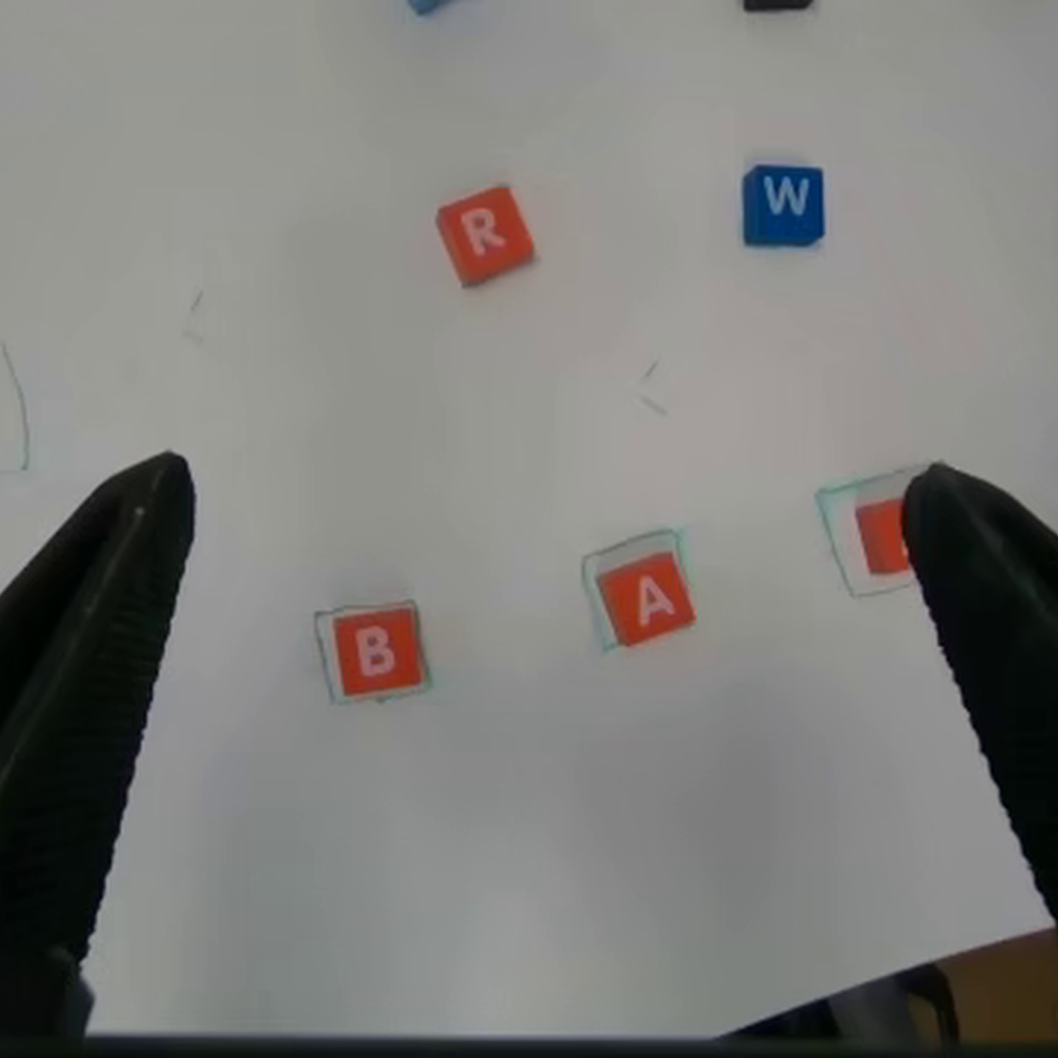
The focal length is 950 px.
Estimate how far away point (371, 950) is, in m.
0.37
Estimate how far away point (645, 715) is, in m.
0.39
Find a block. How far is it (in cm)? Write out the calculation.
Pixel: (480, 221)
Opposite edges: (471, 199), (502, 275)
Apparent span = sqrt((502 - 471)^2 + (275 - 199)^2) = 82 px
True span: about 3.2 cm
Distance = focal length * true span / apparent span = 950 * 3.2 / 82 = 37.1 cm
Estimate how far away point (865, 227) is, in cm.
41.4
